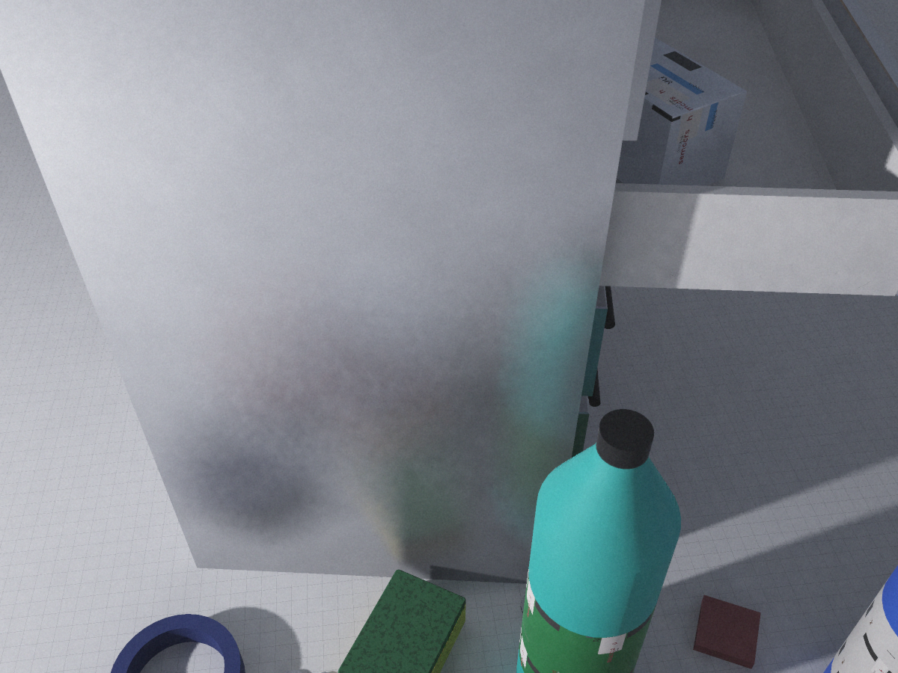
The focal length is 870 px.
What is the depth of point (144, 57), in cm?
42.2
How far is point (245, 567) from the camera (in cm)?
75.9
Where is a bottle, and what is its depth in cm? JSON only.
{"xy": [598, 554], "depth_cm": 49.8}
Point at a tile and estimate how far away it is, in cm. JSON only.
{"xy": [727, 632], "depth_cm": 71.0}
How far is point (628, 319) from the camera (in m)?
0.990
